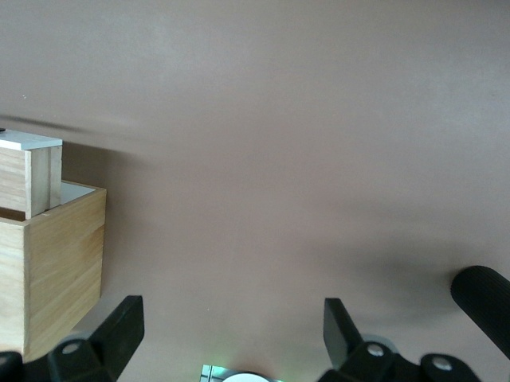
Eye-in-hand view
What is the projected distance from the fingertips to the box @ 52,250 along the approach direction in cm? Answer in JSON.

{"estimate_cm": 30.4}

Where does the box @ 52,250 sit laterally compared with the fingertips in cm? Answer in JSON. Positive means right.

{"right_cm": -30.2}

